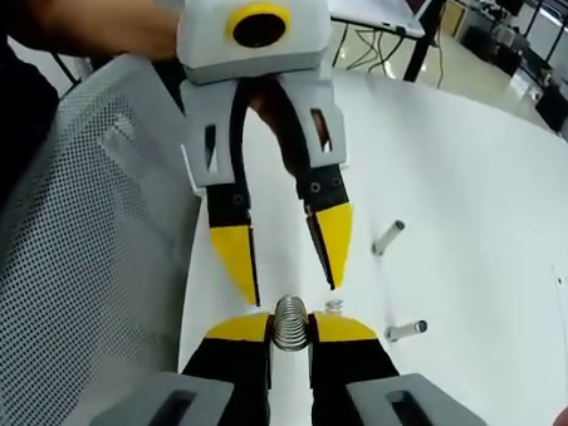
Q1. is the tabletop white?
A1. Yes, the tabletop is white.

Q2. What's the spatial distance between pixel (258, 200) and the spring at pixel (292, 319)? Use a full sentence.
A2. distance from pixel (258, 200) to the spring at pixel (292, 319) is roughly 20.3 cm

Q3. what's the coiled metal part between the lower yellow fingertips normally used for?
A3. It's a spring, normally used to store energy and push or pull parts back into place.

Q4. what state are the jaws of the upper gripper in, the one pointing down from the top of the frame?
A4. Open, with nothing between them.

